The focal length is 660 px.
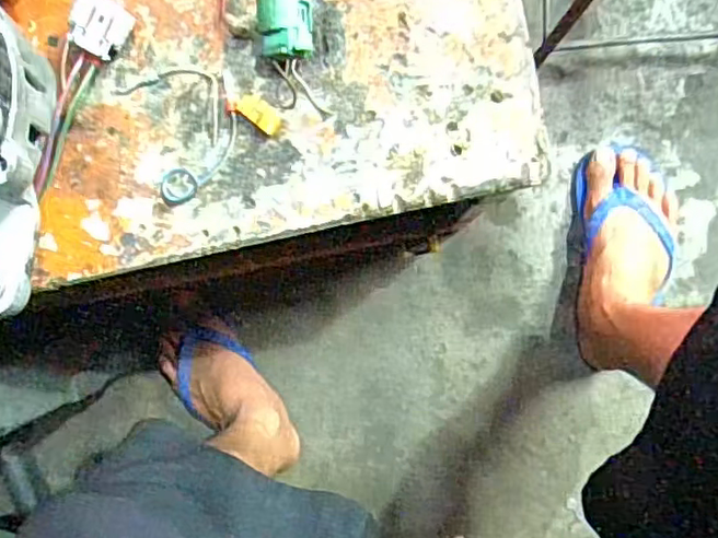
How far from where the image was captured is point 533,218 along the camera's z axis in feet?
2.642

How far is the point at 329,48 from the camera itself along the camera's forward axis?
0.333 meters

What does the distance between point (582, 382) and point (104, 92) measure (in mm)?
654

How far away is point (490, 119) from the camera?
0.324 metres

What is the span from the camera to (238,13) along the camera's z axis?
0.335 m

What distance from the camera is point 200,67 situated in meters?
0.338

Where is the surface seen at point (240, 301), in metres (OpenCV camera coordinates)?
(-0.147, 0.040, 0.809)

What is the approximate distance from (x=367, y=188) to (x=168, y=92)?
4.54 inches

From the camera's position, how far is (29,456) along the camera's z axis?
0.853 m

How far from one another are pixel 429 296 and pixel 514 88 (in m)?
0.507

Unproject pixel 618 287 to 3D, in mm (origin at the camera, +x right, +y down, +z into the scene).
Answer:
(272, 19, 712)

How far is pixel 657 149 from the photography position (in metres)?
0.799

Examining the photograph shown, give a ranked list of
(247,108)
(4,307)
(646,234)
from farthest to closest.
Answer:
(646,234), (247,108), (4,307)

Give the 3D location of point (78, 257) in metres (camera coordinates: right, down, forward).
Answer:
(-0.150, -0.006, 0.346)

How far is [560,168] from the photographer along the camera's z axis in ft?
2.637

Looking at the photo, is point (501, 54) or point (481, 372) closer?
point (501, 54)

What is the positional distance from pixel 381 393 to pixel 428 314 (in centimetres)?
11.6

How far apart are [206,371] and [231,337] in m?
0.054

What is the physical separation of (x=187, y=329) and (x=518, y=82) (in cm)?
57.3

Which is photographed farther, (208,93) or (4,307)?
(208,93)

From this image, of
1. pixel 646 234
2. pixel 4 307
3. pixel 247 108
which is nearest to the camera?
pixel 4 307

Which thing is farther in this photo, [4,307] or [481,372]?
[481,372]

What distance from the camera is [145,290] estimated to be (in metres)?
0.766
